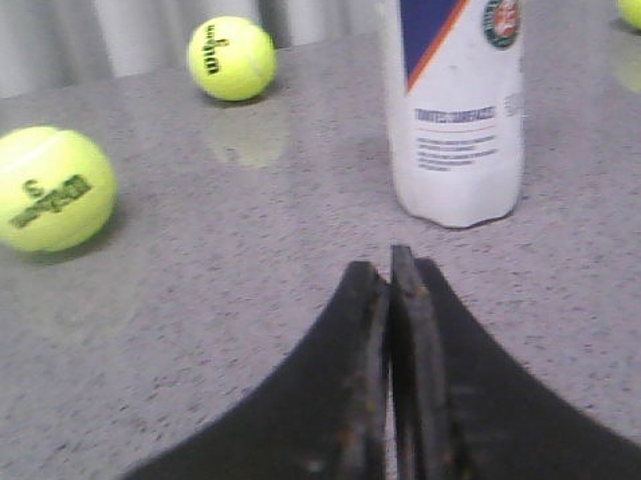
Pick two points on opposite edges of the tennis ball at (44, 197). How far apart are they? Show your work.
Actual span ~ 6.4 cm
Endpoints: (44, 126), (44, 250)
Apparent span = 250 - 126 = 124 px
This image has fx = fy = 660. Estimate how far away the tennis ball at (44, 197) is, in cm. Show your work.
Depth = focal length * actual span / apparent span = 660 * 6.4 / 124 = 34.1 cm
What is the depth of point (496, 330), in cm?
28.2
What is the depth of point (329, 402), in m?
0.073
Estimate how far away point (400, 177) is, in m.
0.355
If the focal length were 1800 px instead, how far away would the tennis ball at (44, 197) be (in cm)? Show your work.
Depth = focal length * actual span / apparent span = 1800 * 6.4 / 124 = 92.9 cm
